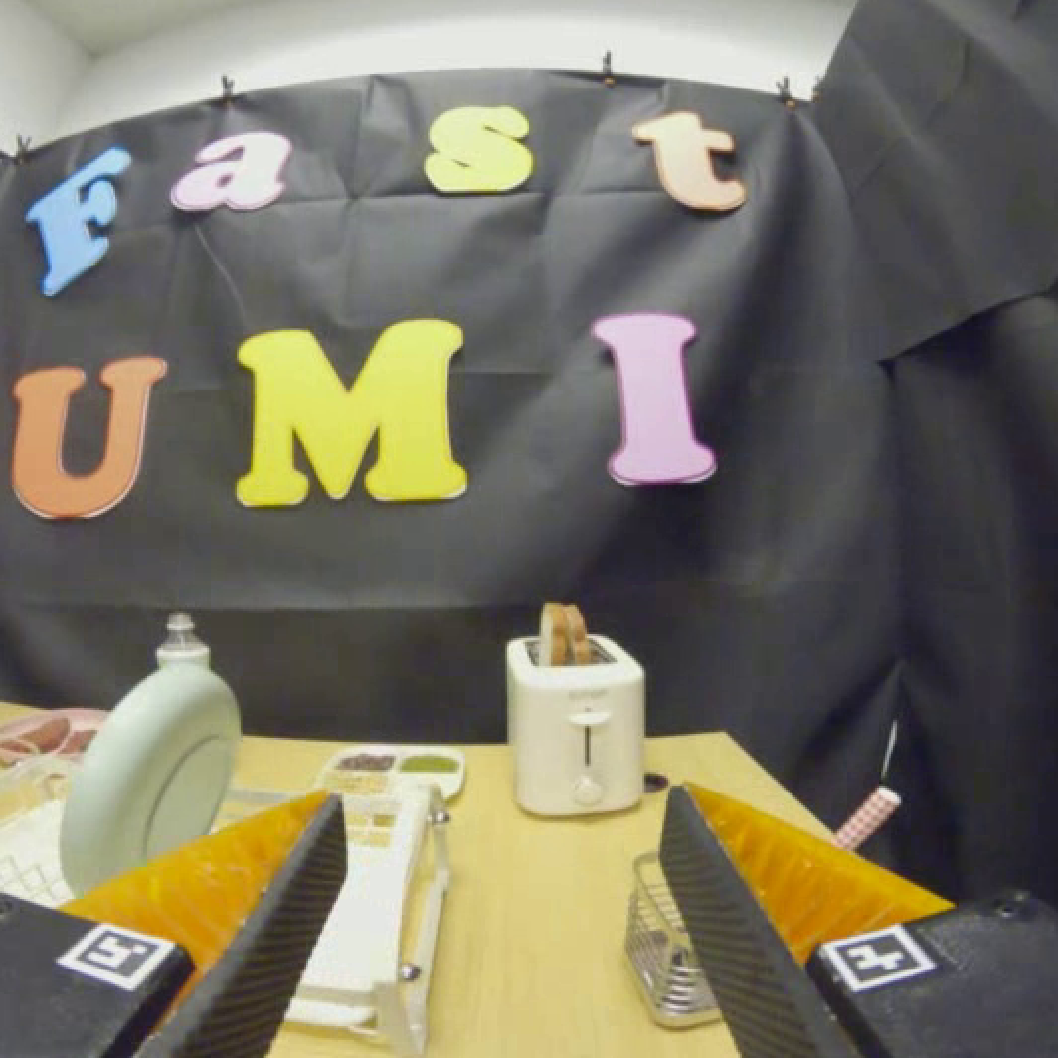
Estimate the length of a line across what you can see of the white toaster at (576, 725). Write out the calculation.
Physical span ≈ 12.3 cm
Edges: (510, 728), (643, 723)
Apparent span = √((643 − 510)² + (728 − 723)²) = 133 px
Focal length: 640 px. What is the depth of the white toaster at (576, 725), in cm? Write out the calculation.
Depth = focal length × physical span ÷ apparent span = 640 × 12.3 ÷ 133 = 59.2 cm
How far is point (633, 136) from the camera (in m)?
0.994
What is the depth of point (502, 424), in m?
0.957
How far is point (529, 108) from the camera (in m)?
0.982
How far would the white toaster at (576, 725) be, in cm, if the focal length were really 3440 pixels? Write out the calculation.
Depth = focal length × physical span ÷ apparent span = 3440 × 12.3 ÷ 133 = 318.1 cm
